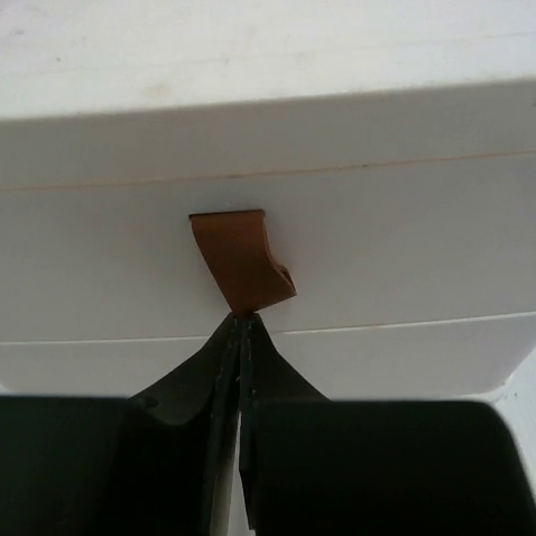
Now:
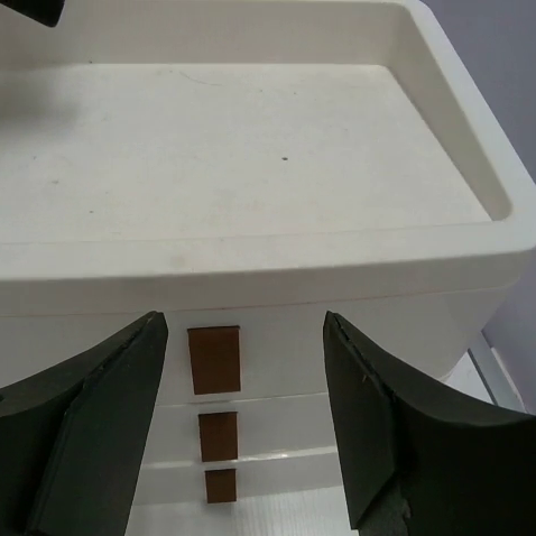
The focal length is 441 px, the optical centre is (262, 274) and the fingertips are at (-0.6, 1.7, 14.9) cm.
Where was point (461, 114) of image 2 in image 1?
out of view
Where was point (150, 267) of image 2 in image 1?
[116, 100]
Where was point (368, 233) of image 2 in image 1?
[462, 45]
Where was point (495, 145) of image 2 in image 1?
out of view
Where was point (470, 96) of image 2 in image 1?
out of view
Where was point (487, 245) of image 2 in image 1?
out of view
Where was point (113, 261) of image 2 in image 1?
[64, 95]
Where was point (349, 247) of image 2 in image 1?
[430, 63]
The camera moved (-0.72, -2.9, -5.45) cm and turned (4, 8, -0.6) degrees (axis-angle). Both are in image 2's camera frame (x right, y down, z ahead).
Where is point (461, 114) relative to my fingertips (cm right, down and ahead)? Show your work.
In image 1: out of view, so can't triangulate
Depth by eye ≈ 20.6 cm
Right of the camera ≈ 9.4 cm
Down from the camera ≈ -7.6 cm
Offset = (right, down, depth) - fingertips = (9.4, -7.6, 20.6) - (-0.6, 1.7, 14.9) = (10.0, -9.3, 5.7) cm
Between the fingers? no
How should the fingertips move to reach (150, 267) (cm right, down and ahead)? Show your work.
In image 1: (116, 100)
Lens distortion: small
Without the rotation = (116, 100) rotated by (-4, -8, 0.6) degrees = (50, 124)
Parallax in y = 124 - 267 = -143 px
Pixels from centre = 124 - 274 = -150 px
Depth = (focal length * move down - pixels from centre * move ahead) / parallax = (441 * (-2.9) - (-150) * (-5.45)) / (-143) = (-1278.9 - 817.5) / (-143) = -2096.4 / (-143) = 14.7 cm
Right of the camera = (x - centre x) * depth / focal length = (150 - 262) * 14.7 / 441 = -3.7 cm
Down from the camera = (y - centre y) * depth / focal length = (267 - 274) * 14.7 / 441 = -0.2 cm
Offset = (right, down, depth) - fingertips = (-3.7, -0.2, 14.7) - (-0.6, 1.7, 14.9) = (-3.1, -1.9, -0.2) cm
Between the fingers? maybe
